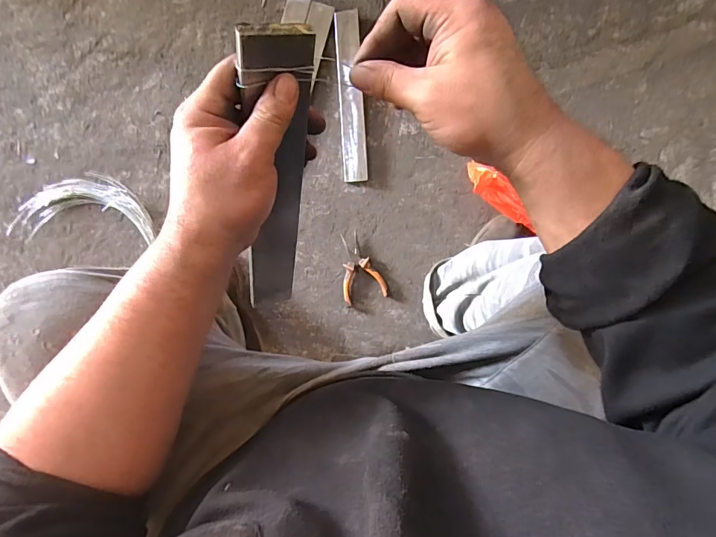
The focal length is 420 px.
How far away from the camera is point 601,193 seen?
26.0 cm

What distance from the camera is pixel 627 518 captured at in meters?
0.197

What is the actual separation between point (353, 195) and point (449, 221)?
0.676ft

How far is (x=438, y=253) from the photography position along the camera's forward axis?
87.7 cm

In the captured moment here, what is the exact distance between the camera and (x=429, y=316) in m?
0.798

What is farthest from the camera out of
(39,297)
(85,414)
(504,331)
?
(504,331)

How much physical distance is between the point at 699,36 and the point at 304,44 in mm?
952

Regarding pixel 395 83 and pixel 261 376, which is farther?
pixel 261 376

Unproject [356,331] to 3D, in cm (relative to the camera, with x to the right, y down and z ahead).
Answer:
(-0.4, 13.3, 89.1)

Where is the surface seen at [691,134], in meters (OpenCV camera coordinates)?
(0.670, -0.268, 0.845)

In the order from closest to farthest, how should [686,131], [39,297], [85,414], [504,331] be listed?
[85,414] < [39,297] < [504,331] < [686,131]

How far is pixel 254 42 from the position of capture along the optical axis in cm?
26.4

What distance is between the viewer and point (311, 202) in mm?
882

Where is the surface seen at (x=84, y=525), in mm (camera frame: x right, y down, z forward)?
(-174, 163, 267)

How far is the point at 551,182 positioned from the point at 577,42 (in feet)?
2.522

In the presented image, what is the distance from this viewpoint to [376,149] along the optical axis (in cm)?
86.5

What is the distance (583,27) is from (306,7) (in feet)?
1.830

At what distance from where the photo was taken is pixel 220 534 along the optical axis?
0.235 m

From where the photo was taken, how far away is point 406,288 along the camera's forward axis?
0.877 m

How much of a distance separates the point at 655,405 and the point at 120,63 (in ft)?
3.456

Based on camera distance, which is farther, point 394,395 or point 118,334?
point 394,395

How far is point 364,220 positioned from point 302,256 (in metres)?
0.149

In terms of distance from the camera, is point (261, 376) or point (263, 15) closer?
point (261, 376)
